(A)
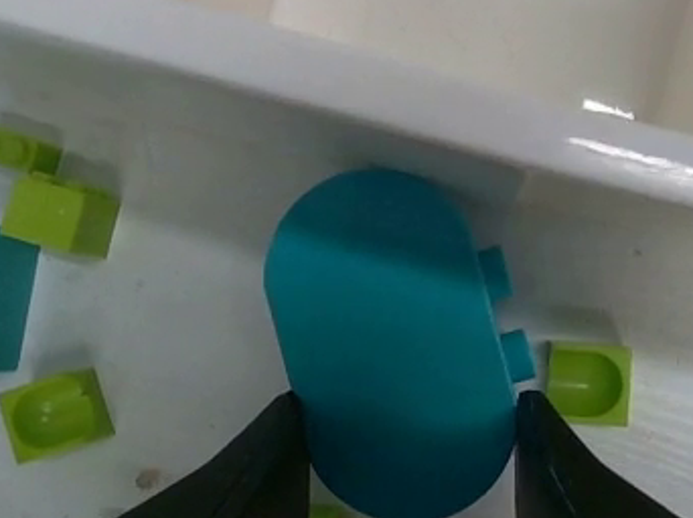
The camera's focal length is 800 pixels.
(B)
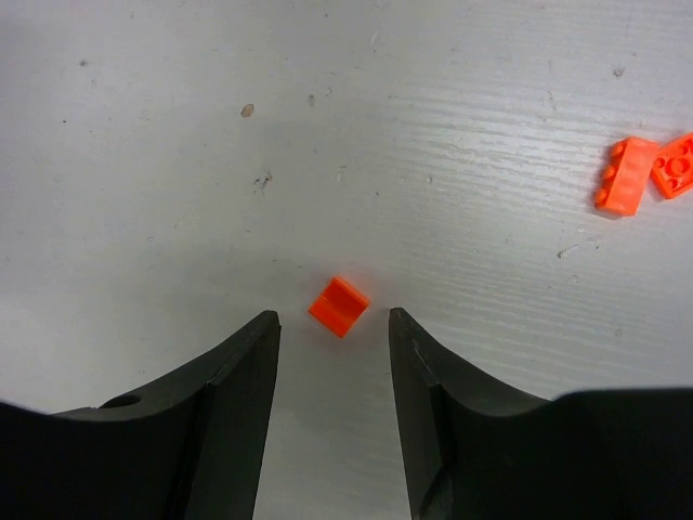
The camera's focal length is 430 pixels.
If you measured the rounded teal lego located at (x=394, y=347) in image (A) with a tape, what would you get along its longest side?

around 0.062 m

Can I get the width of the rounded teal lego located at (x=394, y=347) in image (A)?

0.038 m

